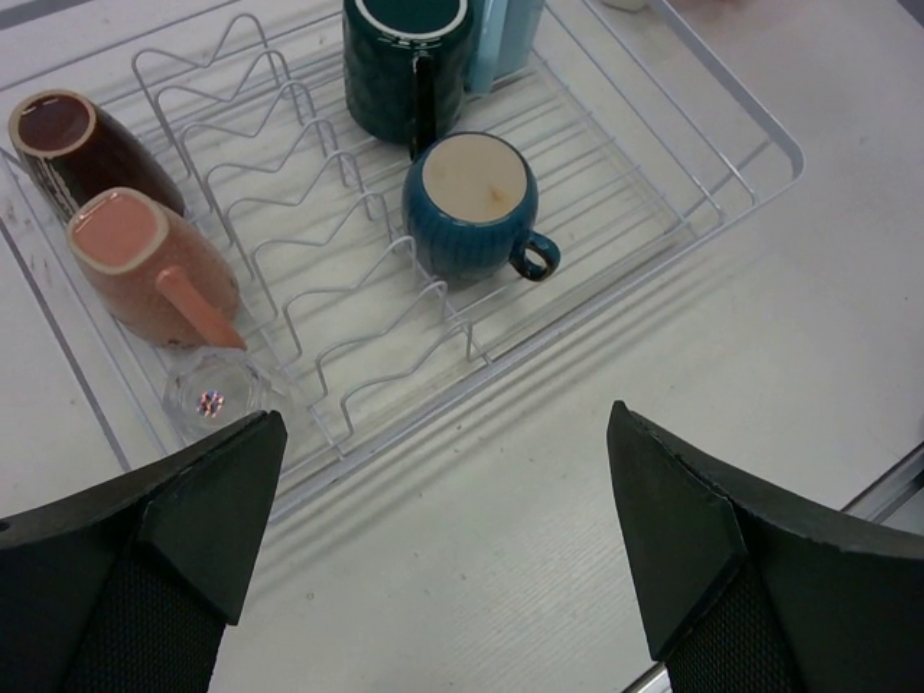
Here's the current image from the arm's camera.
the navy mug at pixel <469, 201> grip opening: 3.1 in
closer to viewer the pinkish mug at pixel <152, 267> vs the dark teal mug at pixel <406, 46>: the pinkish mug
